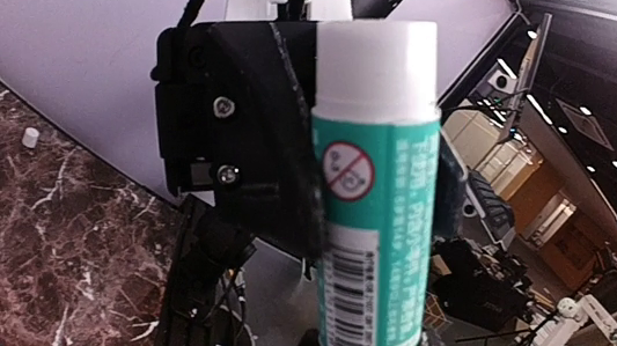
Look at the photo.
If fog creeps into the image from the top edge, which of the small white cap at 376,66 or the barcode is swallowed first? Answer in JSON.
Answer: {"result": "the small white cap"}
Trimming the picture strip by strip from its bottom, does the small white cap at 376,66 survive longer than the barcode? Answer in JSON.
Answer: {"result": "yes"}
